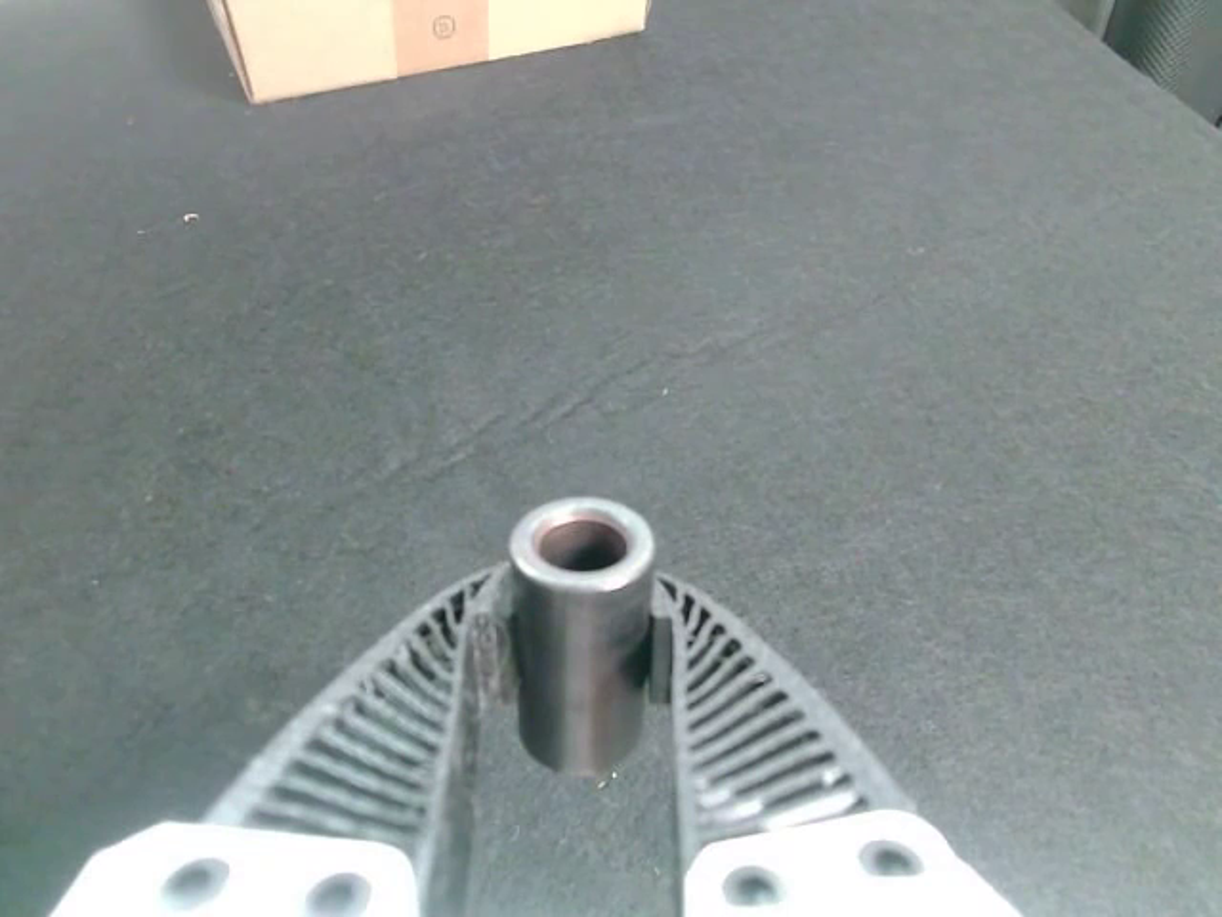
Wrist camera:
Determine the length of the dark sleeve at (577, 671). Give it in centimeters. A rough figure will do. close to 4 cm
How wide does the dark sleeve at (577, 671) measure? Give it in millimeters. That'd be about 19 mm.
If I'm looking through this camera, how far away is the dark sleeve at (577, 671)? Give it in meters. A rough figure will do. Its depth is about 0.12 m.
